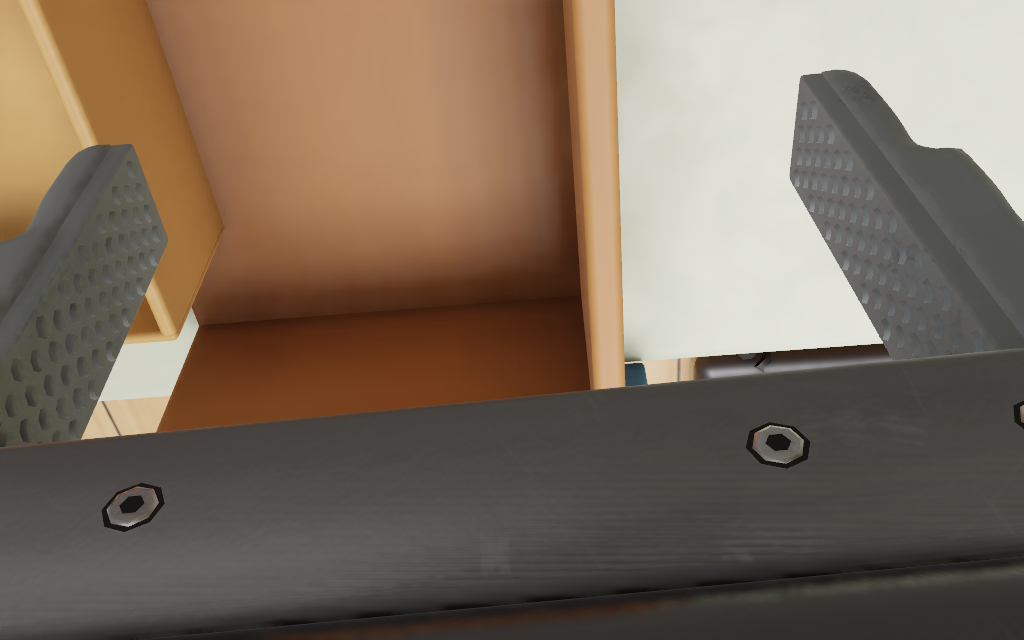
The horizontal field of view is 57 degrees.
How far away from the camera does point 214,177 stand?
13.11 inches

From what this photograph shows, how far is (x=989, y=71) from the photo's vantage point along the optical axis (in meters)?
0.315

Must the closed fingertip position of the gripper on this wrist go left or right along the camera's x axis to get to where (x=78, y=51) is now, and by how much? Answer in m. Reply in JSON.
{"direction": "left", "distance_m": 0.108}

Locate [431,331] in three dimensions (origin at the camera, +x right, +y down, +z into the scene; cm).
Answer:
(-3.1, 0.4, 35.8)

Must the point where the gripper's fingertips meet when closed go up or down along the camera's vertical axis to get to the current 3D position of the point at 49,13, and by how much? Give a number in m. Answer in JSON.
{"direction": "up", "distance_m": 0.049}

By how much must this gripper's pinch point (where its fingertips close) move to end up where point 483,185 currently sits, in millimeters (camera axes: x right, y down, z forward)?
(-3, -21, 174)

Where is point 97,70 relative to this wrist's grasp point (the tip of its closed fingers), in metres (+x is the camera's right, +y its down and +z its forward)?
(-0.107, -0.041, 0.096)

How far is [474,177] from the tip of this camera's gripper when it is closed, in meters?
0.174

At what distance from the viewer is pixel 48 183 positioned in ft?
1.081

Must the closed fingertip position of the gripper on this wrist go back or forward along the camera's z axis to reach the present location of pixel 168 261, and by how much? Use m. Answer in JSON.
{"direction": "forward", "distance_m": 0.133}

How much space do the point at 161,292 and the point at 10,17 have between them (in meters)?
0.099

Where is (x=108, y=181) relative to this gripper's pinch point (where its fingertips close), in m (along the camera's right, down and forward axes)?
(-0.056, 0.006, -0.016)

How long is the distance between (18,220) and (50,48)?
0.125 meters

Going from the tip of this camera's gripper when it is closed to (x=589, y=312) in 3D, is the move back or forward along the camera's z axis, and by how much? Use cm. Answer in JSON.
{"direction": "forward", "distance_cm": 10.9}

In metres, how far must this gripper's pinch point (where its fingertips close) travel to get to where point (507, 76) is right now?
0.157

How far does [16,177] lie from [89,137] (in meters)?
0.097

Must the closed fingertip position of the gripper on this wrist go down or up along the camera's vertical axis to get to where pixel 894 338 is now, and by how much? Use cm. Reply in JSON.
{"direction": "down", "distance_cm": 3.0}

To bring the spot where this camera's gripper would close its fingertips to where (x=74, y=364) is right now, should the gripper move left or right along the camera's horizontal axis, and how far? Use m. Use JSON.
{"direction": "left", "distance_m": 0.053}

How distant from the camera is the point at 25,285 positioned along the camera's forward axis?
0.124 m

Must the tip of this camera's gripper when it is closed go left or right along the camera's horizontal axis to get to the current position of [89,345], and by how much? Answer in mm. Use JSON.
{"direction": "left", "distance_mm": 53}
